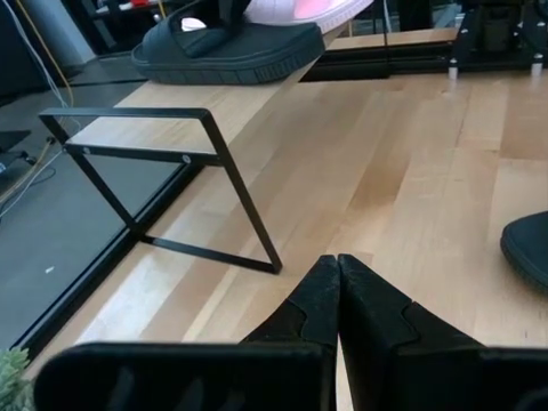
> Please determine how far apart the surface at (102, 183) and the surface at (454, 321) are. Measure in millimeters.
369 mm.
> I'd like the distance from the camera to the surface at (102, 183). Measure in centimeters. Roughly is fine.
41 cm.
